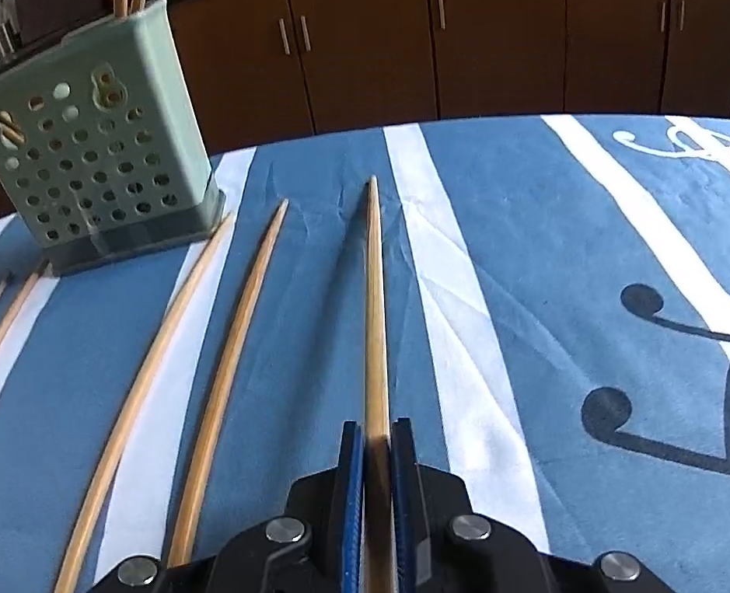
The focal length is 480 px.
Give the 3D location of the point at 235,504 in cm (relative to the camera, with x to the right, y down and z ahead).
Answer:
(-4.6, 7.2, 15.3)

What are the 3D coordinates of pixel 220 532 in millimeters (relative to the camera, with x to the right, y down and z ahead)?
(-50, 80, 145)

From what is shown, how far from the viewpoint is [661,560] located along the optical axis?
0.372 feet

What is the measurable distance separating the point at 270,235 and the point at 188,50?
1.208 meters

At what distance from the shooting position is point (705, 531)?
0.115 meters

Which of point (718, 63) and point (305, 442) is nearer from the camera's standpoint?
point (305, 442)

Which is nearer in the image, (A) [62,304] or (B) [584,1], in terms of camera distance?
(A) [62,304]

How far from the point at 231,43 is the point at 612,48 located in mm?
1138

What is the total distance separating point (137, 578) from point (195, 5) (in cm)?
139.4

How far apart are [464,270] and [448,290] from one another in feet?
0.054

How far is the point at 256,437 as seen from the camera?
173 mm

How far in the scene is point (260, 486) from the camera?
0.157 m

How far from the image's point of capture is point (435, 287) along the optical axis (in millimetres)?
221

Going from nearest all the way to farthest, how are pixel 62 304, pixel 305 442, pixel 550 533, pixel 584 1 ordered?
pixel 550 533, pixel 305 442, pixel 62 304, pixel 584 1

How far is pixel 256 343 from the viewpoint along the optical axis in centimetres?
20.9

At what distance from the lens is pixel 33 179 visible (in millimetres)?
232

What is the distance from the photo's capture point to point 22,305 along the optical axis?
26.5cm

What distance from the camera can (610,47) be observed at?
47.24 inches

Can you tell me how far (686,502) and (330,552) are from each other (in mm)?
129

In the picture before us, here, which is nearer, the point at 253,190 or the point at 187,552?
the point at 187,552

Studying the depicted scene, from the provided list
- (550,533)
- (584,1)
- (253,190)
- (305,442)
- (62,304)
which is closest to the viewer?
(550,533)

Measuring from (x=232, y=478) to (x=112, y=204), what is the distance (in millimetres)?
185

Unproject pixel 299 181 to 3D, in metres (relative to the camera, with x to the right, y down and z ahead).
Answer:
(-0.044, -0.077, 0.315)
